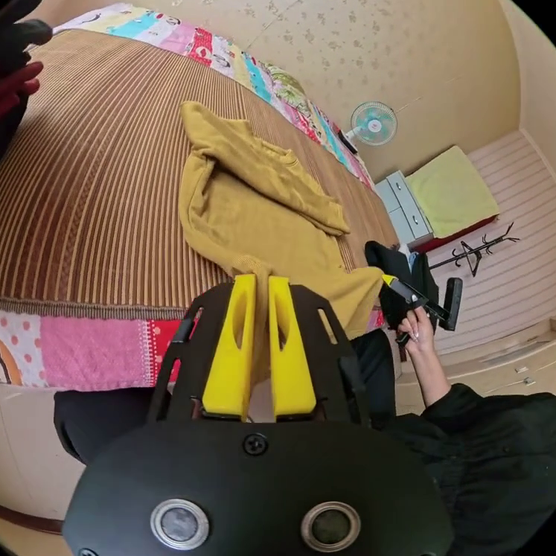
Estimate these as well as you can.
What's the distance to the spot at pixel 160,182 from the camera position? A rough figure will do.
27 cm
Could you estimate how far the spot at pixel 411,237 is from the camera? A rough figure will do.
211 cm
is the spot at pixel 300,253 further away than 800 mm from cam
no
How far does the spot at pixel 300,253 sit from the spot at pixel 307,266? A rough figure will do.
3 cm
